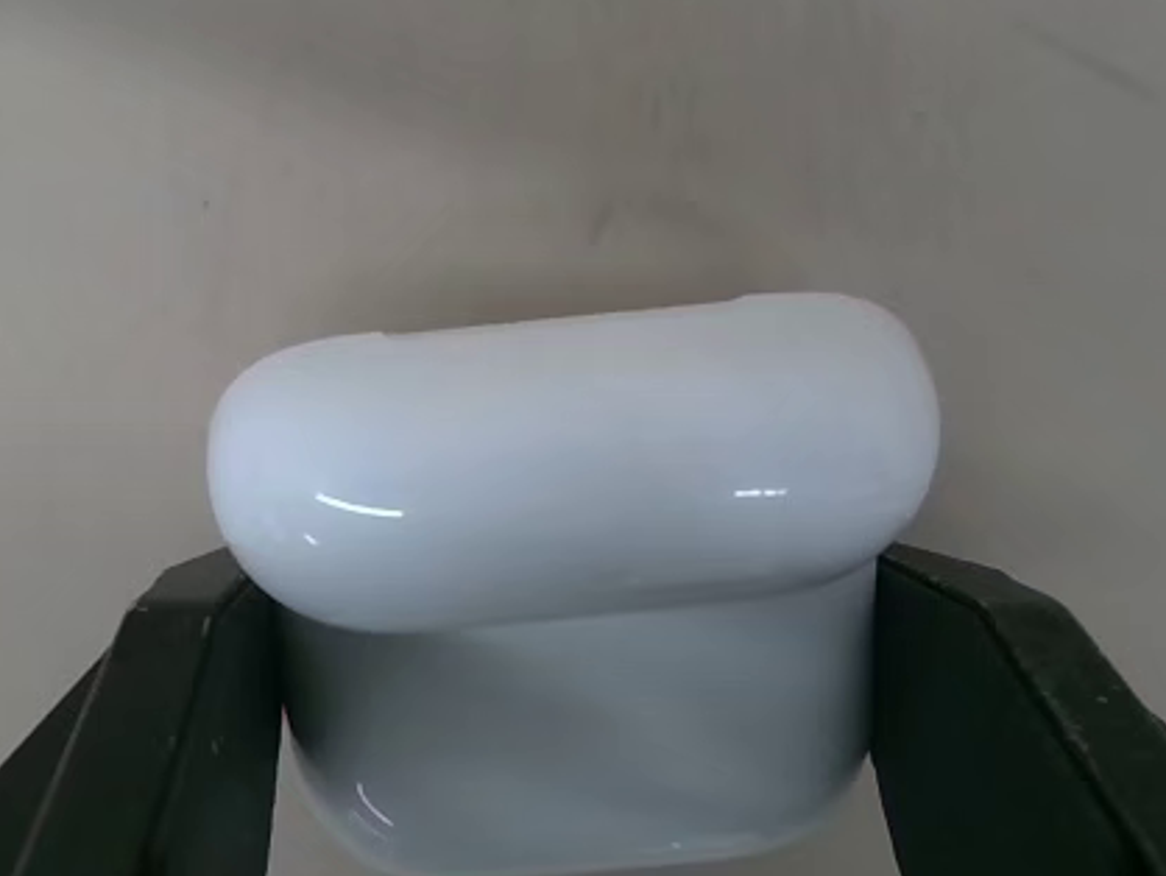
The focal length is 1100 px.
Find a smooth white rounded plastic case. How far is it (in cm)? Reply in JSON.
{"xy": [567, 553], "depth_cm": 7.6}
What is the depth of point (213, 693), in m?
0.074
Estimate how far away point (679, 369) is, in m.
0.076
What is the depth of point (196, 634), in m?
0.078
